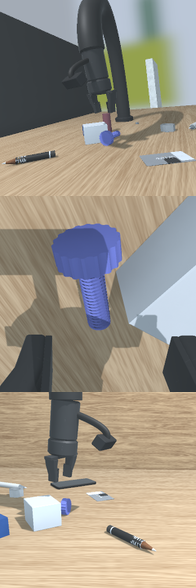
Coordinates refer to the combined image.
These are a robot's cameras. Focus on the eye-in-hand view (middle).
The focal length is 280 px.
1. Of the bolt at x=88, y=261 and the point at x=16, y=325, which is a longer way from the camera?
The point at x=16, y=325.
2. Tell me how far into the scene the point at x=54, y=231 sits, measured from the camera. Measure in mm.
170 mm.
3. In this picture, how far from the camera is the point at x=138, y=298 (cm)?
15.9 cm.
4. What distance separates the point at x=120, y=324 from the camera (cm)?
22.7 cm.
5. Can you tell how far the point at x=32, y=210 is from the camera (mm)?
160 mm.
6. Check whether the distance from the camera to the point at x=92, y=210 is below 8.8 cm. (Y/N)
N.
